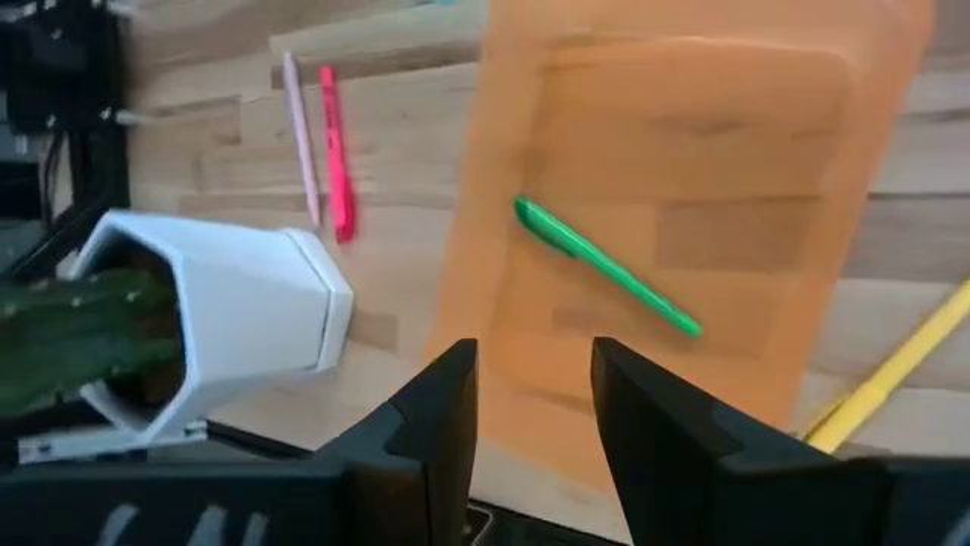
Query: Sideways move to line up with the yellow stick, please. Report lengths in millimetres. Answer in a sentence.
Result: It's 189 mm right.
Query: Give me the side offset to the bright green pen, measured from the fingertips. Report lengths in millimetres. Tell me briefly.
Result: Something like 57 mm right.
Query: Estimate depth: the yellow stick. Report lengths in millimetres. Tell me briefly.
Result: Depth: 245 mm.
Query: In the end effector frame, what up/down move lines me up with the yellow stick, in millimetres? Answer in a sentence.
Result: I'd say 77 mm down.
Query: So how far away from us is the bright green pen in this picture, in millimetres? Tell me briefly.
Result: Depth: 303 mm.
